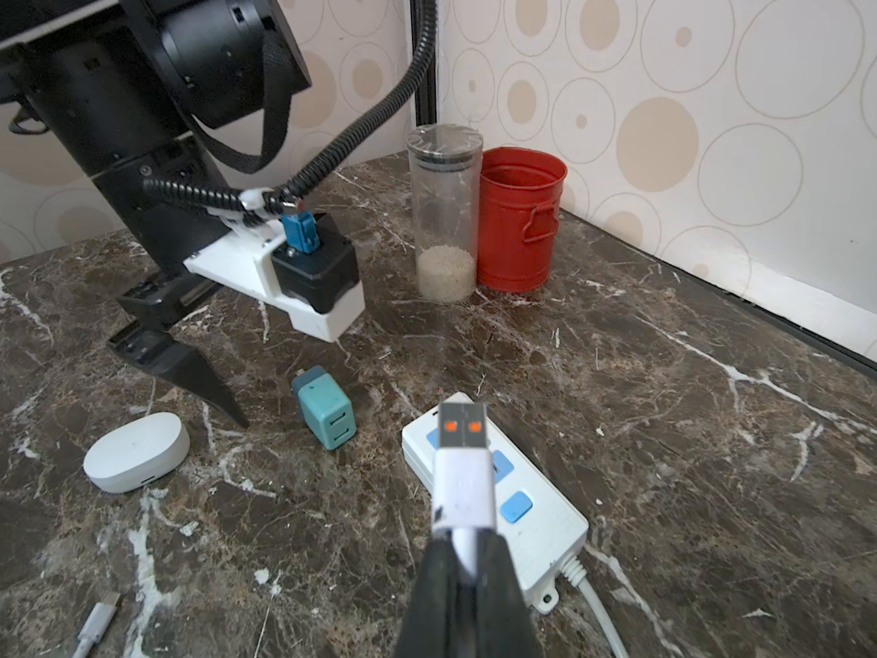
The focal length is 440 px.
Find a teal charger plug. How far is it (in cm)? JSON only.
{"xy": [324, 403], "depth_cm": 31.8}
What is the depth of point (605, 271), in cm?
52.0
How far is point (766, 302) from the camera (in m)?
0.503
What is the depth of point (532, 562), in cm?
25.1
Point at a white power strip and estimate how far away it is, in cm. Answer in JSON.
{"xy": [540, 521], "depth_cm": 26.8}
